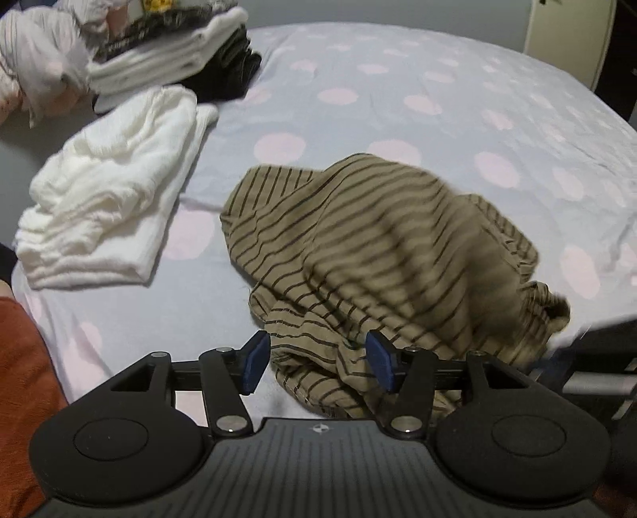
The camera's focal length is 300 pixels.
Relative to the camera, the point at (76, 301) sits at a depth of 25.2 cm.
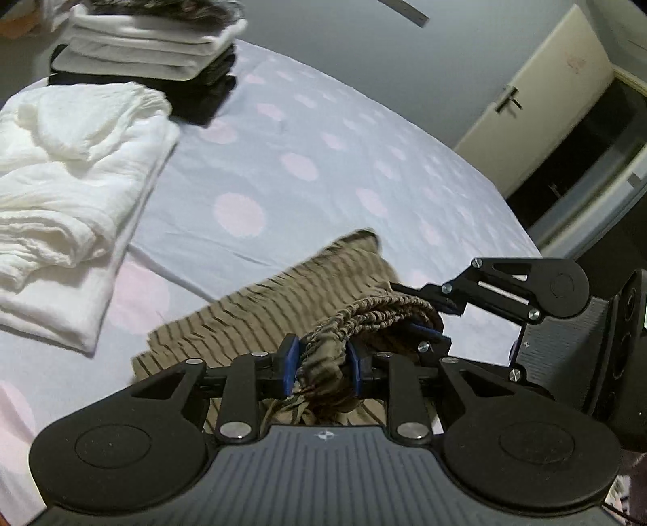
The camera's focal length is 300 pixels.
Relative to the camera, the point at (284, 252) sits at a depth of 36.1 cm.
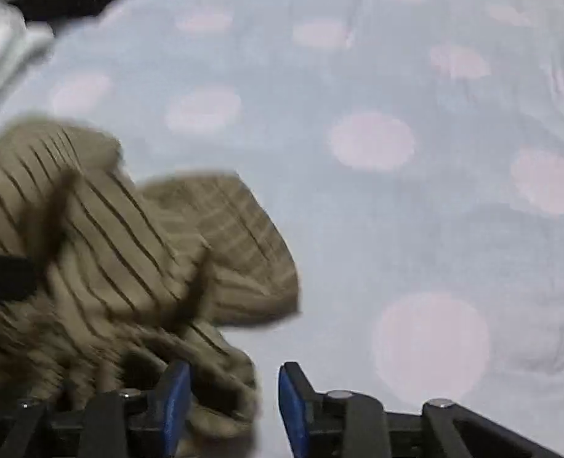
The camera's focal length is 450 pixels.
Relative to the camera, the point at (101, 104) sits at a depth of 42.4 cm.
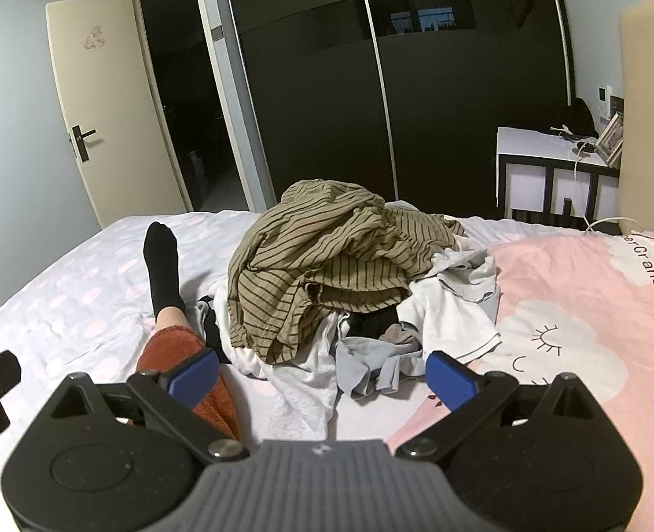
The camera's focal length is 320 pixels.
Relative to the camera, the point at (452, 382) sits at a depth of 10.1 cm.
